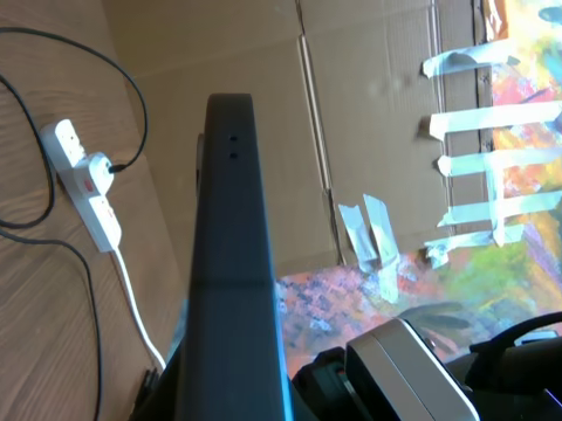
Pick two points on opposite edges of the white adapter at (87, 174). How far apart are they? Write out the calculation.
Real size ≈ 20.1 cm
Edge pixels: (59, 121), (120, 236)
Size in pixels = √((120 − 59)² + (236 − 121)²) = 130 px
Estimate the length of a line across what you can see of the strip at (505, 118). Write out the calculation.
Real size ≈ 33.3 cm
Edge pixels: (428, 128), (560, 111)
Size in pixels = √((560 − 428)² + (128 − 111)²) = 133 px
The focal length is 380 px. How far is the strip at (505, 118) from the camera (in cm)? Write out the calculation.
Depth = focal length × real size ÷ size in pixels = 380 × 33.3 ÷ 133 = 95.1 cm
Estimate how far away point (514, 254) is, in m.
1.059
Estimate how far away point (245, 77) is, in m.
0.930
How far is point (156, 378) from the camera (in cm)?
7.9
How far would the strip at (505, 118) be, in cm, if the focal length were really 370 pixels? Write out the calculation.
Depth = focal length × real size ÷ size in pixels = 370 × 33.3 ÷ 133 = 92.6 cm
